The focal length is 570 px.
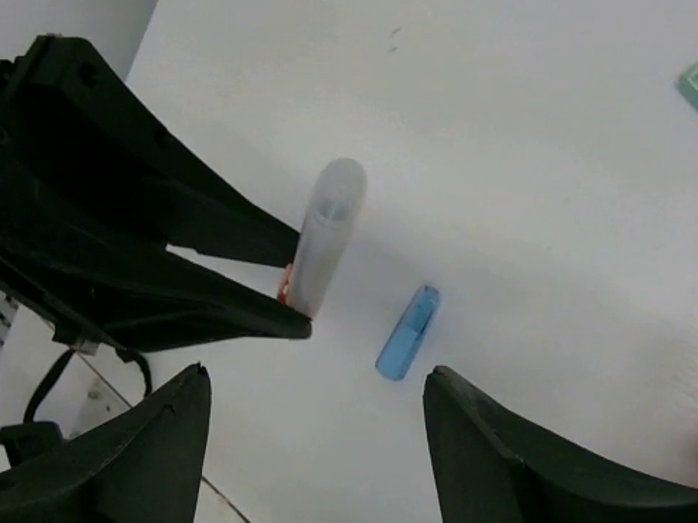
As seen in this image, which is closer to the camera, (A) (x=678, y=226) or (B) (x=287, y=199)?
(A) (x=678, y=226)

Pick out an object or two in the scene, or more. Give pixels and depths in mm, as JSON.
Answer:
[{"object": "blue marker", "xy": [408, 333], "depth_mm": 477}]

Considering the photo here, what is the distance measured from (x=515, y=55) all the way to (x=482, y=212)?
0.132 metres

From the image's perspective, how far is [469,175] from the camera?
48.3cm

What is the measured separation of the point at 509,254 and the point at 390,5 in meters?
0.267

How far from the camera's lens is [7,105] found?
0.168 meters

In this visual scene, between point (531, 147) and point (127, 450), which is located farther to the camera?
point (531, 147)

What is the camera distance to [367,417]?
49.5 cm

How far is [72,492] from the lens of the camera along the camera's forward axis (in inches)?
2.62

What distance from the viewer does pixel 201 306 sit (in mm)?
205

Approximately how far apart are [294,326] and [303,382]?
1.084 ft

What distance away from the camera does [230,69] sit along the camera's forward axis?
0.636 m

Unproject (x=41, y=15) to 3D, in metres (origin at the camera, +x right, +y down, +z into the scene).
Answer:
(-0.372, -0.298, 0.683)

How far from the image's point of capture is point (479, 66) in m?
0.493

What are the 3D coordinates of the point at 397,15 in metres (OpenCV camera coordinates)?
(0.044, -0.228, 0.540)

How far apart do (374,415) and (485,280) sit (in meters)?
0.151

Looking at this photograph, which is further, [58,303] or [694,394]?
[694,394]

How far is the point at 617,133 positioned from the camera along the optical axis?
432 mm
